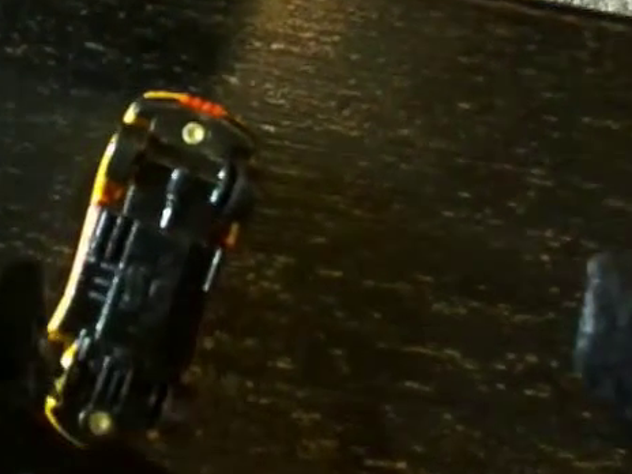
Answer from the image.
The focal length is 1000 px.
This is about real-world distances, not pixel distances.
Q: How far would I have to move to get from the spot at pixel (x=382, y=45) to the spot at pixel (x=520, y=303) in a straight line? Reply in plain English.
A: Around 6.6 cm.
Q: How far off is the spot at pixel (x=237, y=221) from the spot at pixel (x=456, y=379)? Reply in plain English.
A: It comes to 6.1 cm.
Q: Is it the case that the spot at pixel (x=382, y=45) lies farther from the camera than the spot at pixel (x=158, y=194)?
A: Yep.
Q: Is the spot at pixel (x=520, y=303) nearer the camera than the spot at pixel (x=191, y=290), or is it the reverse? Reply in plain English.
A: The spot at pixel (x=191, y=290), it seems.
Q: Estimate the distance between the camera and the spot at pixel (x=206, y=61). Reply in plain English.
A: Its depth is about 22.0 cm.
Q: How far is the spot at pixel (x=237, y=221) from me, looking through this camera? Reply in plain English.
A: Roughly 21.0 cm from the viewpoint.
